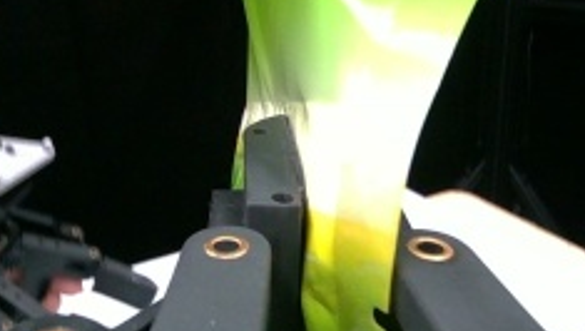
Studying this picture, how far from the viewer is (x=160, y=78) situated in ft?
3.674

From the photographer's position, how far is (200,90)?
1168mm

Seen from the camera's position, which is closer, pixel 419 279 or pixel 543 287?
pixel 419 279

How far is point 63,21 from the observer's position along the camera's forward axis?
100.2 centimetres

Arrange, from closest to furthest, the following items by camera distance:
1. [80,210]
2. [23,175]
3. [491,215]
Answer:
[23,175]
[491,215]
[80,210]

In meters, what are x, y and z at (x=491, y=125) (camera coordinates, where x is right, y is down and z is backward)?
(0.515, -0.105, -1.447)

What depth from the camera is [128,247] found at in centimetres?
121.2

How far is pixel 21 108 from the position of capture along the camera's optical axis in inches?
40.10

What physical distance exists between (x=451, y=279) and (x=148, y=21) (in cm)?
109.4

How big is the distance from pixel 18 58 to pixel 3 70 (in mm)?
37

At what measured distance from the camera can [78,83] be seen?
1051 millimetres

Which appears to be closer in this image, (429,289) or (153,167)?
(429,289)

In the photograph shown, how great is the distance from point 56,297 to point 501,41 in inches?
50.20

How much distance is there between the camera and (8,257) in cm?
30.1

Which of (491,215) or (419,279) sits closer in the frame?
(419,279)

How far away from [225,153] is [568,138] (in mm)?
842

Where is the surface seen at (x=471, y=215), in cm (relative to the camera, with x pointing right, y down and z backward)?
(18.2, 5.0, -57.2)

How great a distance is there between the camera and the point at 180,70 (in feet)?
3.722

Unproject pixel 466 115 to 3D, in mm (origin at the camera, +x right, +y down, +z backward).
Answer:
(470, -137, -1505)

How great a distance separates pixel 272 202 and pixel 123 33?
106.6 centimetres

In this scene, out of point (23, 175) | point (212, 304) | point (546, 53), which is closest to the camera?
point (212, 304)

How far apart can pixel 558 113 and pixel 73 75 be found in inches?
44.99

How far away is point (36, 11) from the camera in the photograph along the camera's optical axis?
38.37 inches
